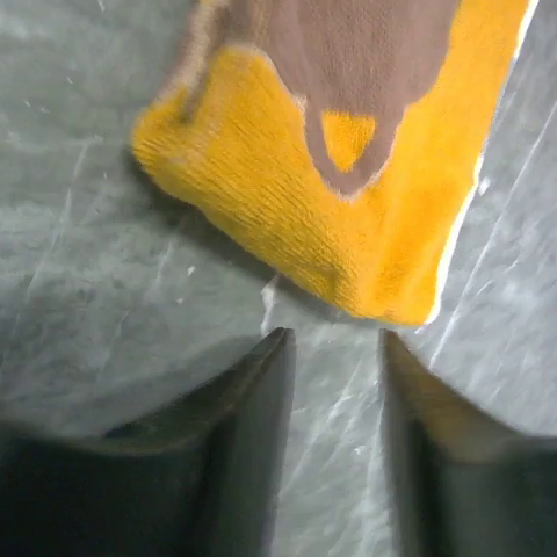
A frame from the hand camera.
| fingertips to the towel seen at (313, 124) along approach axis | 4.1 centimetres |
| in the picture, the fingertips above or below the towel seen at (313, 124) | below |
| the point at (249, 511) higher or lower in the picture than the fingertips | lower |
